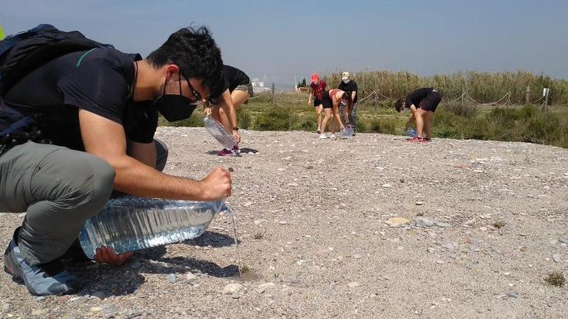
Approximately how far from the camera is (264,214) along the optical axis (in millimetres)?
4594

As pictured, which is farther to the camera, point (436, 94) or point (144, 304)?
point (436, 94)

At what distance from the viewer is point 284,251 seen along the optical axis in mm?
3744

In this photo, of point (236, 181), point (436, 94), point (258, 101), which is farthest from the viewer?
point (258, 101)

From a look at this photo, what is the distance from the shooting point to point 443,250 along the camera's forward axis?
379 centimetres

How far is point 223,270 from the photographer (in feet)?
10.9

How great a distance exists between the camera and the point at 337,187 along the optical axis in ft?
18.3

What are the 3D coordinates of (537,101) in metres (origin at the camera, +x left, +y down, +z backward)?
(-13.80, -3.18, -29.09)

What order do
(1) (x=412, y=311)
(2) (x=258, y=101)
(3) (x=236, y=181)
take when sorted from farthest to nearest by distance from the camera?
(2) (x=258, y=101)
(3) (x=236, y=181)
(1) (x=412, y=311)

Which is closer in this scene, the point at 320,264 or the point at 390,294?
the point at 390,294

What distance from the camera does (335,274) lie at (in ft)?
10.9

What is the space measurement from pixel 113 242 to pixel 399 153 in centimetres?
554

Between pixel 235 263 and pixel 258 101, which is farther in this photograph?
pixel 258 101

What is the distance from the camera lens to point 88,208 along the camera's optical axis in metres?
2.44

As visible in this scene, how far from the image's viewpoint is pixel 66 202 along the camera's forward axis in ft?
7.83

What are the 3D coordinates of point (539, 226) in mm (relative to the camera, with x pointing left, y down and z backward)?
(-2071, 543, -4330)

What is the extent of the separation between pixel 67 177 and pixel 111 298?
0.68m

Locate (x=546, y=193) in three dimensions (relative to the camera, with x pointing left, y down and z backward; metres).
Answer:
(-2.66, 0.34, -5.40)

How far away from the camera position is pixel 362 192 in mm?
5428

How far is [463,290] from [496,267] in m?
0.56

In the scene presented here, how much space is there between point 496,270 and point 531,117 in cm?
1194

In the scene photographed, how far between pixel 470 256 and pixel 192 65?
235 centimetres

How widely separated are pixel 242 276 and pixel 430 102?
24.0 feet
